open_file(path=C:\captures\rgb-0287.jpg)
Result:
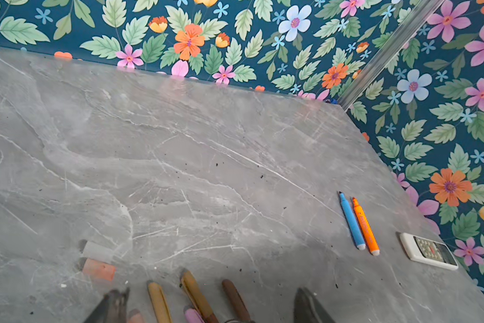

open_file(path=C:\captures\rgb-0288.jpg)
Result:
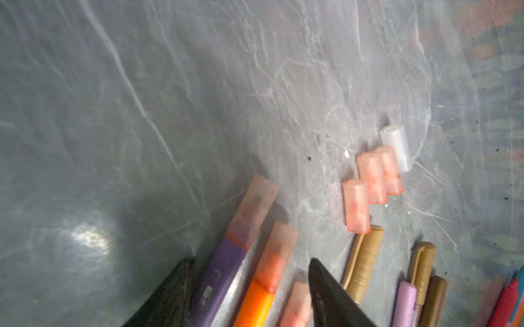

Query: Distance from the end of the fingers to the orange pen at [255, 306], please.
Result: about 28 mm
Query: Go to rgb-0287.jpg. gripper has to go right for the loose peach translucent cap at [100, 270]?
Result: nope
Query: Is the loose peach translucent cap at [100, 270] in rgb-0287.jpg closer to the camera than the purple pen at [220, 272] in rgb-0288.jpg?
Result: nope
